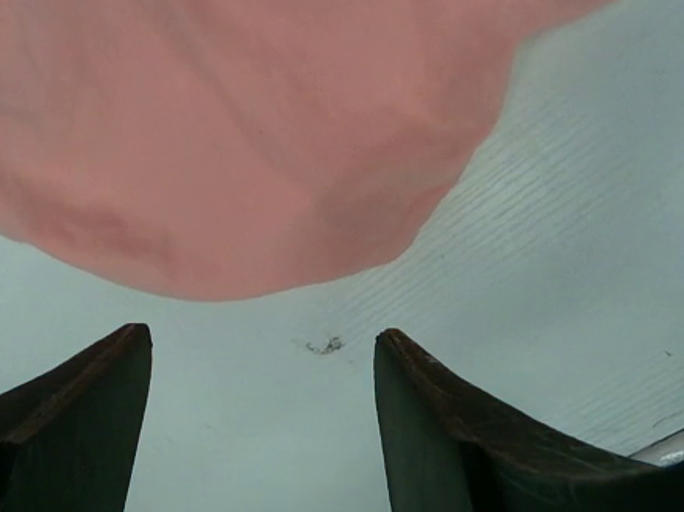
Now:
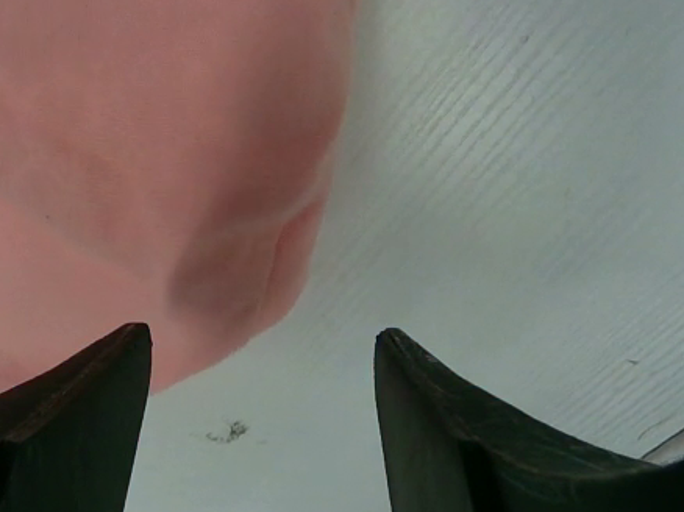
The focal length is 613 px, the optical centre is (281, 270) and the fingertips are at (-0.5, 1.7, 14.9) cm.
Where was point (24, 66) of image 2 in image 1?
[296, 17]
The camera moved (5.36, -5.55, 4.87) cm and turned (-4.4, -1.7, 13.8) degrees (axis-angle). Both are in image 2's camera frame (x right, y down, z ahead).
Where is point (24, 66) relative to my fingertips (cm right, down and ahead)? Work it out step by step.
In image 1: (296, 17)
Lens distortion: small
Without the rotation = (296, 17) rotated by (4.4, 1.7, -13.8) degrees = (246, -38)
Disparity in x = 246 - 24 = 222 px
Pixels from centre = 246 - 281 = -35 px
Depth = (focal length * move right - pixels from centre * move ahead) / disparity = (613 * 5.36 - (-35) * 4.87) / 222 = (3285.68 - (-170.45)) / 222 = 3456.13 / 222 = 15.6 cm
Right of the camera = (x - centre x) * depth / focal length = (24 - 281) * 15.6 / 613 = -6.5 cm
Down from the camera = (y - centre y) * depth / focal length = (66 - 270) * 15.6 / 613 = -5.2 cm
From the fingertips = (right, down, depth) - fingertips = (-6.5, -5.2, 15.6) - (-0.5, 1.7, 14.9) = (-6.0, -6.9, 0.7) cm
Would closing now pinch that exact spot? no
